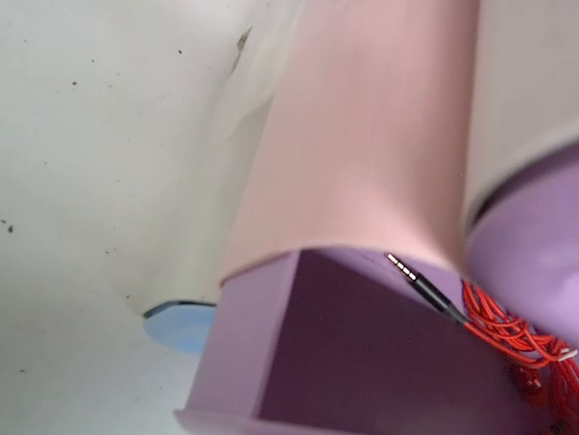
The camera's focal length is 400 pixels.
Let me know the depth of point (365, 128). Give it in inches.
2.8 in
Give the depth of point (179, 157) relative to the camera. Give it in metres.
0.206 m
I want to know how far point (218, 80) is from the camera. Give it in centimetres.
22.9 cm
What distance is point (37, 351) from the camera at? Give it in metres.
0.160 m
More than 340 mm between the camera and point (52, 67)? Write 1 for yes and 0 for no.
0
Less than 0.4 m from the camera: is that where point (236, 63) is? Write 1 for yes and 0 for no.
1
